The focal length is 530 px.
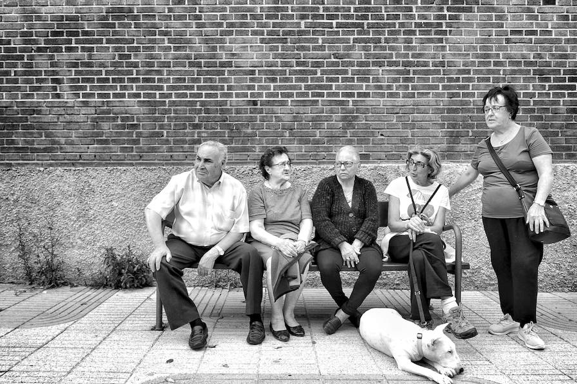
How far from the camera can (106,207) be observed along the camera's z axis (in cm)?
597

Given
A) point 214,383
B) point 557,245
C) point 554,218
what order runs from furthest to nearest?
1. point 557,245
2. point 554,218
3. point 214,383

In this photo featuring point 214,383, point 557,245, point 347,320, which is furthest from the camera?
point 557,245

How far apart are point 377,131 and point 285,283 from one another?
2.40 meters

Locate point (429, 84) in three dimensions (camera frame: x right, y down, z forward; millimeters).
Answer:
(1595, -1220, 5994)

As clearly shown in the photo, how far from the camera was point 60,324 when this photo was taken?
4627 mm

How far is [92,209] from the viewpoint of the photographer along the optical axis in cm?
597

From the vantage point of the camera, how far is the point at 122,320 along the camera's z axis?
15.6ft

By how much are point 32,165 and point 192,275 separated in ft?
7.24

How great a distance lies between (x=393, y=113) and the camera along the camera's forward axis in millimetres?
5994

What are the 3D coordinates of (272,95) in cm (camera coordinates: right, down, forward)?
(-18, -109, 599)

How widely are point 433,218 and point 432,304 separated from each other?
1098 millimetres

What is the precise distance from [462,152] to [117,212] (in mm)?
3955

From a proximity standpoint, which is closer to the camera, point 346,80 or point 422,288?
point 422,288

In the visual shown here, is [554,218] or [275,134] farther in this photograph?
[275,134]

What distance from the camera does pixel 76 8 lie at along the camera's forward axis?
19.5 feet

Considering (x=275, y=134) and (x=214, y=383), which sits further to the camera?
(x=275, y=134)

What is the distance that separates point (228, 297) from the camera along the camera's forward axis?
18.5 ft

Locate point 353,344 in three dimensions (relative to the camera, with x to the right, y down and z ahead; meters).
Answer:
(0.50, 1.19, 4.15)

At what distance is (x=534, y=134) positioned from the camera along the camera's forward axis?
13.7 feet

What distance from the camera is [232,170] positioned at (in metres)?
5.92

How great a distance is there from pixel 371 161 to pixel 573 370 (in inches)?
119

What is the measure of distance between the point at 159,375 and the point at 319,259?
165cm
